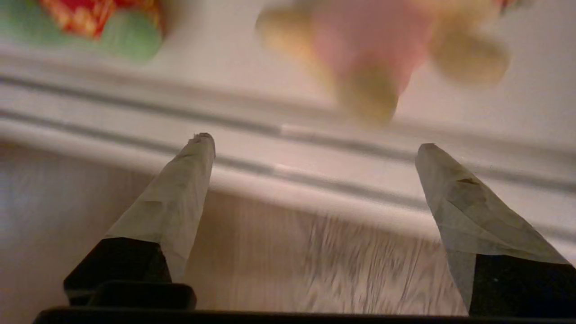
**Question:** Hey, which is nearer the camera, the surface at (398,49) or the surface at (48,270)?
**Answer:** the surface at (398,49)

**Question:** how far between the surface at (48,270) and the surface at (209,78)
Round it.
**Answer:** around 0.46 metres

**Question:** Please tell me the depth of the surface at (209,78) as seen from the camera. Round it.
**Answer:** around 0.25 metres

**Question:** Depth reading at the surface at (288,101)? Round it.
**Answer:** around 0.25 metres

